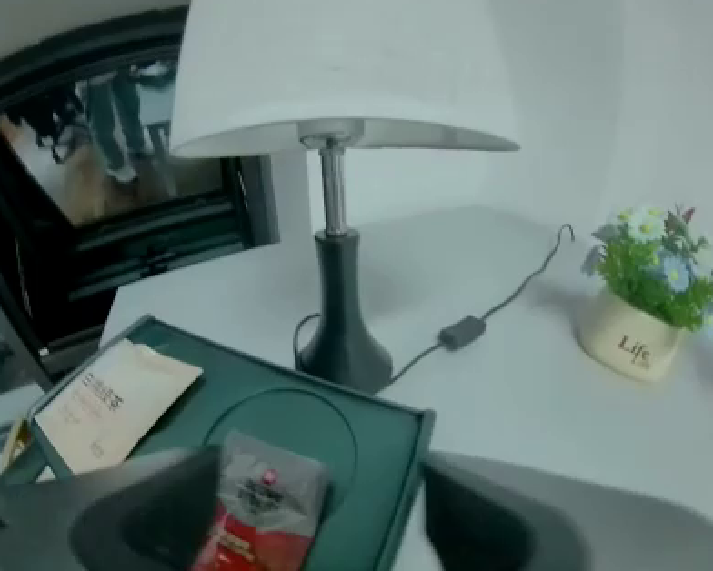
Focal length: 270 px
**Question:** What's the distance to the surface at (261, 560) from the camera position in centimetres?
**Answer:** 7.3

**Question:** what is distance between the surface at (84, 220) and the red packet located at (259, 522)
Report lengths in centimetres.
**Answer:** 155.7

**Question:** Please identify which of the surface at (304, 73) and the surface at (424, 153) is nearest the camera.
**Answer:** surface at (304, 73)

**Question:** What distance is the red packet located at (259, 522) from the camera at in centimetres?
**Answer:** 8.7

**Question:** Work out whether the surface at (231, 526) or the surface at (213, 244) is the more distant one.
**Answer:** surface at (213, 244)

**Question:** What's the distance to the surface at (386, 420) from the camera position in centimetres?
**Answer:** 13.4

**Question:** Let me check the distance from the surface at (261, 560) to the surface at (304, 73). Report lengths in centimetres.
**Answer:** 17.7

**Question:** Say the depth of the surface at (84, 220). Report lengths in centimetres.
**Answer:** 93.2

